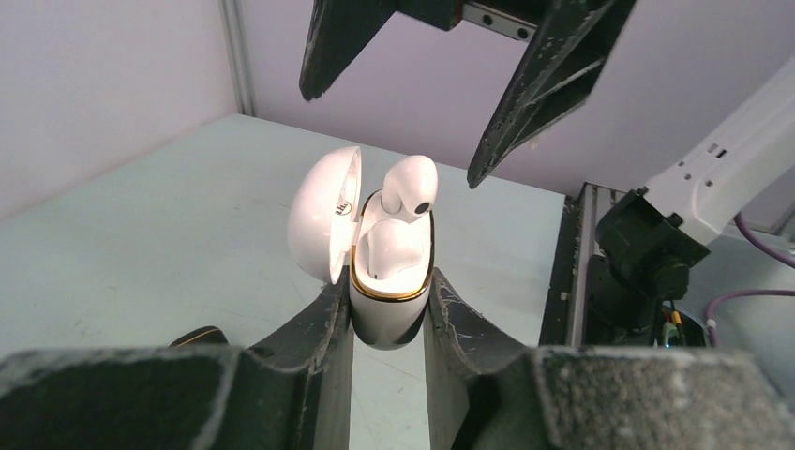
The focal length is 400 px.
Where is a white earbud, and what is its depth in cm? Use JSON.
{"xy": [412, 177], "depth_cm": 11.7}
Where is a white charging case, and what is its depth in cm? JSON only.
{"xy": [326, 229], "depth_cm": 9.7}
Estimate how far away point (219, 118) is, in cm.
84.3
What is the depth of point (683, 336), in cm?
44.6
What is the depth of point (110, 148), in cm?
65.4
